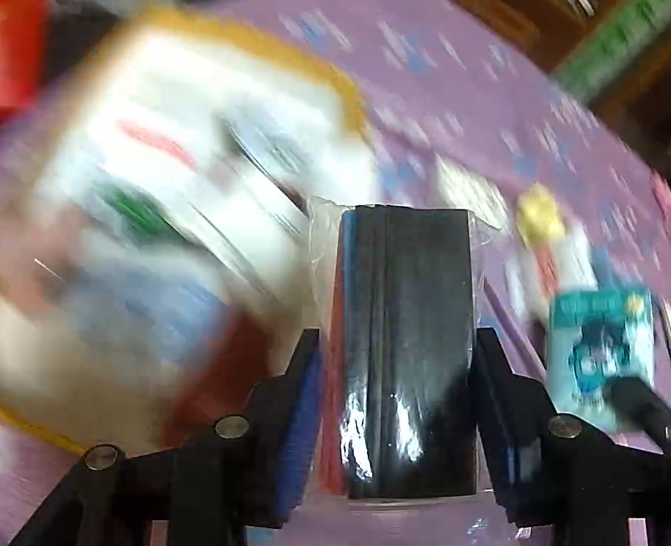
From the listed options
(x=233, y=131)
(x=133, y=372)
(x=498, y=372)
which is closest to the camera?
(x=498, y=372)

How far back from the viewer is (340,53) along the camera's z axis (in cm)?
43.9

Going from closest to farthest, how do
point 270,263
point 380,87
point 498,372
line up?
point 498,372 → point 270,263 → point 380,87

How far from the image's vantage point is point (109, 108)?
0.838 feet

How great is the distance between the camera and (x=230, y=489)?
0.070m

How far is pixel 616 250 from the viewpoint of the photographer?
52.0 centimetres

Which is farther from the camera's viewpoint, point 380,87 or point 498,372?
point 380,87

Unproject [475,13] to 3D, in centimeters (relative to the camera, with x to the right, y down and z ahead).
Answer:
(39.2, -75.1, 112.0)

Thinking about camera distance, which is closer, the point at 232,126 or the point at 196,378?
the point at 196,378

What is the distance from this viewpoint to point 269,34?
389mm

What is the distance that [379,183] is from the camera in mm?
362

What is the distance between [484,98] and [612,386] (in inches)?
18.31

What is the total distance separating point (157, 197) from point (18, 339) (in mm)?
105

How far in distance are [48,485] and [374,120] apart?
357 millimetres

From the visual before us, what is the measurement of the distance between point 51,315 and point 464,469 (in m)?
0.176

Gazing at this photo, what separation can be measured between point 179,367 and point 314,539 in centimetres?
10.7

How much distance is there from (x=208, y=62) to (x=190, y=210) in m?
0.156

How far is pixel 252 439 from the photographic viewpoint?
0.265 ft

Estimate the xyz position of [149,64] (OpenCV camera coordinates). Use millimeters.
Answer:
(-142, -147, 288)

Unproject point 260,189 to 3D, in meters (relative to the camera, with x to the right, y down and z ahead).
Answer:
(-0.042, -0.045, 0.248)

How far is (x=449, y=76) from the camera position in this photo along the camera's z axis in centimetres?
53.8

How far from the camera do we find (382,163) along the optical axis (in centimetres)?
37.7
